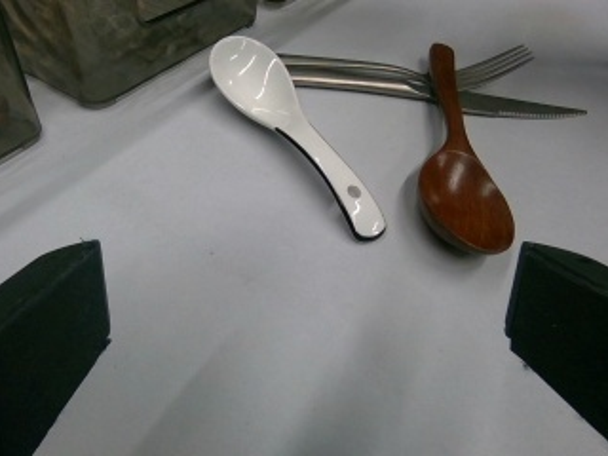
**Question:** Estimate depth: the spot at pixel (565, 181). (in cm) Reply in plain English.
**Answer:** From the viewpoint of this photo, the spot at pixel (565, 181) is 22.9 cm away.

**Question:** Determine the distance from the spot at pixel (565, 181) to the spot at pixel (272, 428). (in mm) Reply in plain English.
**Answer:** The spot at pixel (565, 181) and the spot at pixel (272, 428) are 200 mm apart.

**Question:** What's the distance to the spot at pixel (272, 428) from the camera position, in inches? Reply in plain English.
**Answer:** Measured from the camera, the spot at pixel (272, 428) is 4.8 in away.

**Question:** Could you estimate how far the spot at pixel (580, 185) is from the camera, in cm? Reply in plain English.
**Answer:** The camera sees the spot at pixel (580, 185) at a depth of 22.8 cm.

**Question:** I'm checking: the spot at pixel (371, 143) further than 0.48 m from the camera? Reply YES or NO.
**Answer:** NO.

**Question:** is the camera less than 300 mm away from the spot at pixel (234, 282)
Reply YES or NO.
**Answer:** YES.

